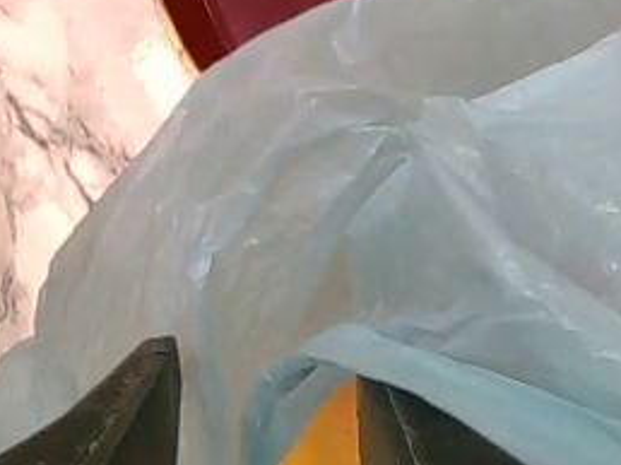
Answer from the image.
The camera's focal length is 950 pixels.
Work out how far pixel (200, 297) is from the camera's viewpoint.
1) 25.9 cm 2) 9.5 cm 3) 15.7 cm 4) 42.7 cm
3
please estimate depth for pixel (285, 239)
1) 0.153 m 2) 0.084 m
1
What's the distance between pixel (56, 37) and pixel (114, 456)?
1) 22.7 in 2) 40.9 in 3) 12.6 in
3
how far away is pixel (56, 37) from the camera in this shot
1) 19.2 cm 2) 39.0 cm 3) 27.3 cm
2
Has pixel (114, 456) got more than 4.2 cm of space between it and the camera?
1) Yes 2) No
1
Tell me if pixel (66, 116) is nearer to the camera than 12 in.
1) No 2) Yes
1
